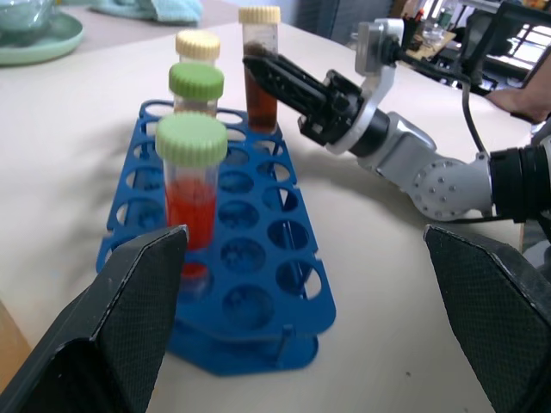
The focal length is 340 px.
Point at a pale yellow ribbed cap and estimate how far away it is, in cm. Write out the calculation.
Position in the image: (256, 15)
Edge pixels: (238, 15), (280, 15)
Size in the image = 280 - 238 = 42 px
True size ≈ 3.2 cm
Depth = focal length * true size / size in the image = 340 * 3.2 / 42 = 25.9 cm
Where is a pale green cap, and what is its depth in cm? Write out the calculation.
Position in the image: (192, 139)
Edge pixels: (156, 139), (226, 139)
Size in the image = 226 - 156 = 70 px
True size ≈ 3.1 cm
Depth = focal length * true size / size in the image = 340 * 3.1 / 70 = 15.1 cm
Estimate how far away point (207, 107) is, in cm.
20.8
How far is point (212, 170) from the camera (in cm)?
16.3
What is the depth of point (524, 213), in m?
0.28
